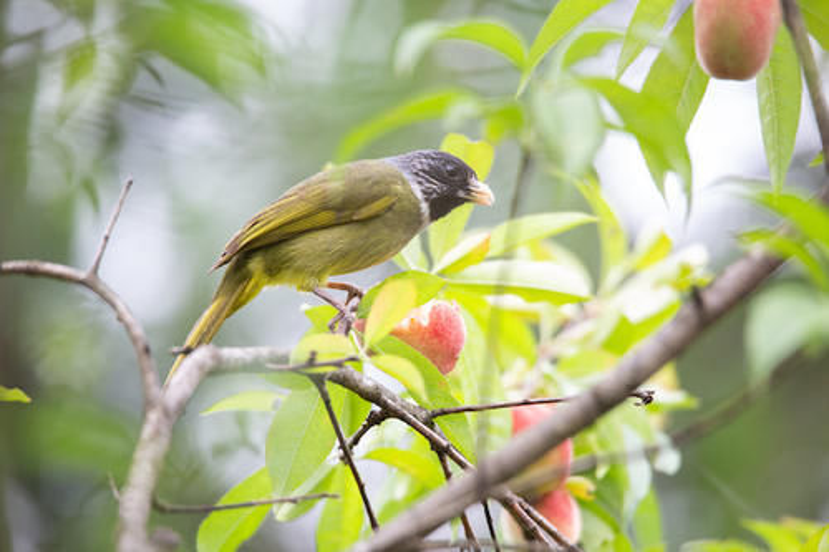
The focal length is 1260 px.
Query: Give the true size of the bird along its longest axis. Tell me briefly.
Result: Probably 24.3 centimeters.
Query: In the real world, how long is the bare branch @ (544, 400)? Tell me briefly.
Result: It measures roughly 10.3 centimeters.
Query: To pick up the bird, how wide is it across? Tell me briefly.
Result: Somewhere near 8.3 centimeters.
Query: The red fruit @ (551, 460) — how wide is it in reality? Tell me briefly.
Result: Around 5.0 centimeters, I'd say.
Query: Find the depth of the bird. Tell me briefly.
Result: Close to 84.9 centimeters.
